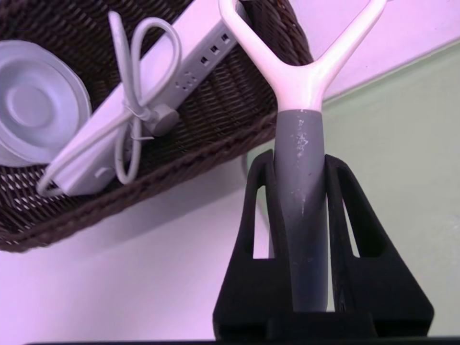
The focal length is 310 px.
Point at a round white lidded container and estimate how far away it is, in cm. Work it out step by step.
Pixel: (24, 103)
Endpoints: (31, 42), (31, 164)
Size in pixels = 164 - 42 = 122 px
Actual size ~ 10.3 cm
Distance from the camera = focal length * actual size / size in pixels = 310 * 10.3 / 122 = 26.2 cm
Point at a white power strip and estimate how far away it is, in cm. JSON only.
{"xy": [162, 91], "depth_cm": 25.8}
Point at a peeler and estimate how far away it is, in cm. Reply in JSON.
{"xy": [301, 144], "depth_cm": 11.8}
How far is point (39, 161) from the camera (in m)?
0.260
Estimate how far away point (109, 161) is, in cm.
28.1
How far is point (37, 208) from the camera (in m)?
0.280
